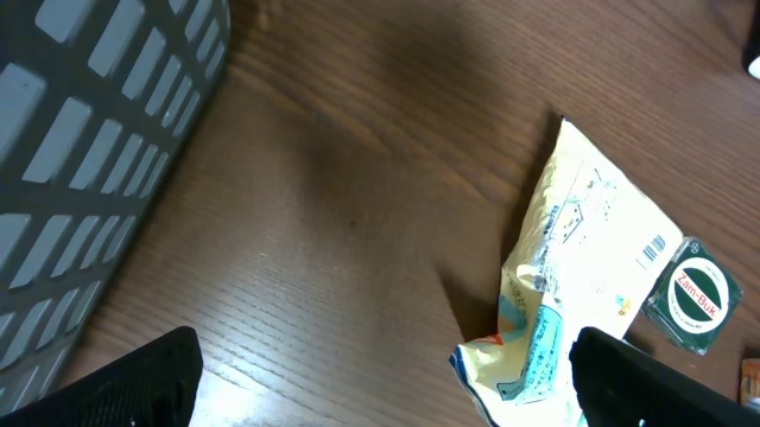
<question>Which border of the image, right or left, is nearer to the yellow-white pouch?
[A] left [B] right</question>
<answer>B</answer>
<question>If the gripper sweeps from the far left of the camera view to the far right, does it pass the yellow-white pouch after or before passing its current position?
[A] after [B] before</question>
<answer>A</answer>
